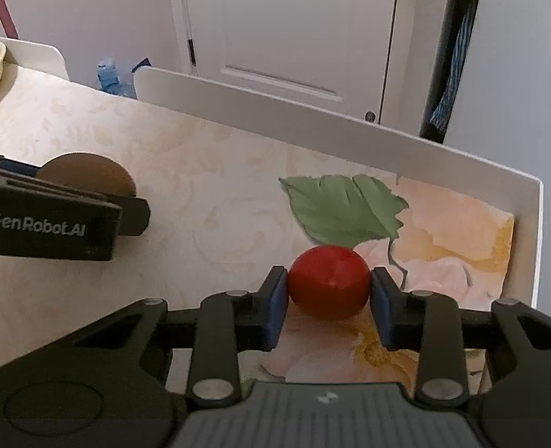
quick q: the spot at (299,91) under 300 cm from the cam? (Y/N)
Y
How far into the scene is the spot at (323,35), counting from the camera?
109.4 cm
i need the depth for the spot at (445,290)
16.9 cm
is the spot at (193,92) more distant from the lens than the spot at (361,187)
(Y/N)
Y
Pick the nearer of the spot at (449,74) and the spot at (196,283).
the spot at (196,283)
